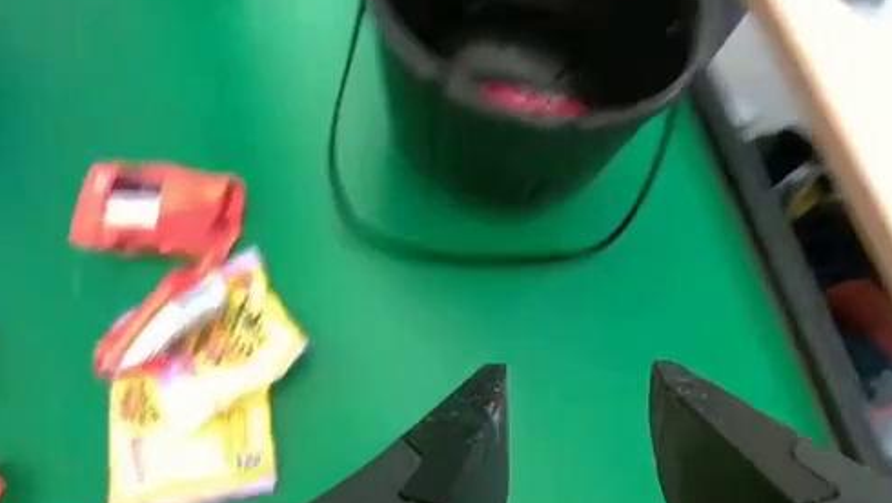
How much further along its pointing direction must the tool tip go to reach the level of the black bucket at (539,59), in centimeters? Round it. 35 cm
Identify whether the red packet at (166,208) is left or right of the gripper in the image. Left
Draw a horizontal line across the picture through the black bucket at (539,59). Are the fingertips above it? No
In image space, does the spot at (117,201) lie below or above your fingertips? Above
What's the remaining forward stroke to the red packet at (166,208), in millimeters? 220 mm
